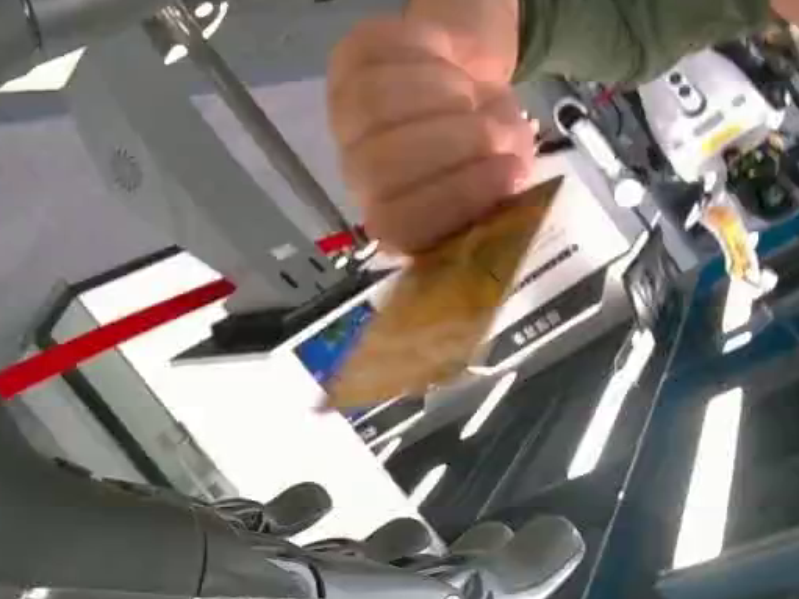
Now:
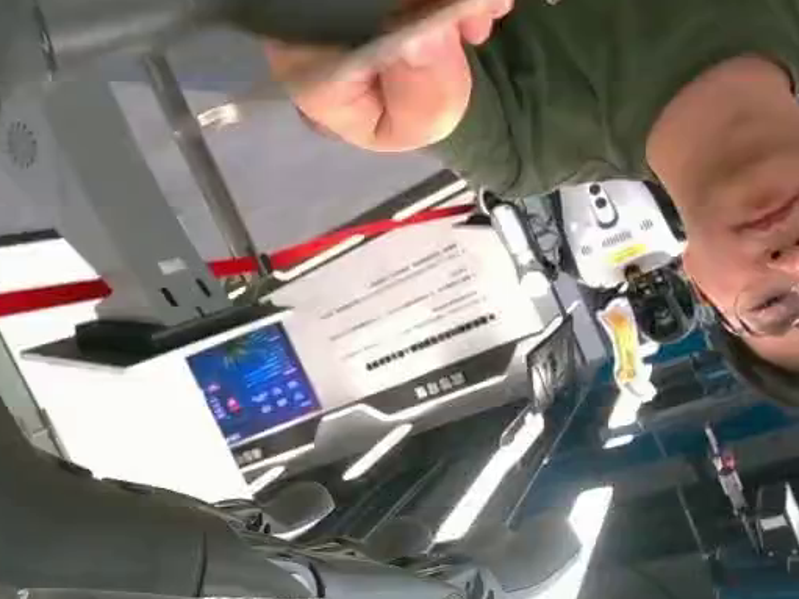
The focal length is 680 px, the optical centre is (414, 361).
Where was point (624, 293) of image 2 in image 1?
[720, 184]
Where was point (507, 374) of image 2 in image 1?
[603, 301]
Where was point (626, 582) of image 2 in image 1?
[777, 480]
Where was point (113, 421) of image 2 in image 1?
[243, 421]
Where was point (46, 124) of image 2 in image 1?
[144, 145]
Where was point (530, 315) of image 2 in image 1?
[615, 237]
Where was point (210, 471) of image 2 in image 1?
[333, 457]
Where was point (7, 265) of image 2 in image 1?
[118, 297]
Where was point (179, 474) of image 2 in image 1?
[307, 465]
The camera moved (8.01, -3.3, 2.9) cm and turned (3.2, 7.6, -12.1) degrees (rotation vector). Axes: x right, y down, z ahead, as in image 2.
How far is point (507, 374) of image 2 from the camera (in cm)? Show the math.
Same point in image 1: (603, 301)
Lens distortion: small
Without the rotation = (603, 301) rotated by (-3.2, -7.6, 12.1) degrees = (513, 370)
Shift in x = 513 − 507 = 6 px, too small to triangulate
Depth ≈ 766.4 cm
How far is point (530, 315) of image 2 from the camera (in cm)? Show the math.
Same point in image 1: (615, 237)
Lens distortion: small
Without the rotation = (615, 237) rotated by (-3.2, -7.6, 12.1) degrees = (536, 313)
Shift in x = 536 − 530 = 6 px, too small to triangulate
Depth ≈ 739.4 cm
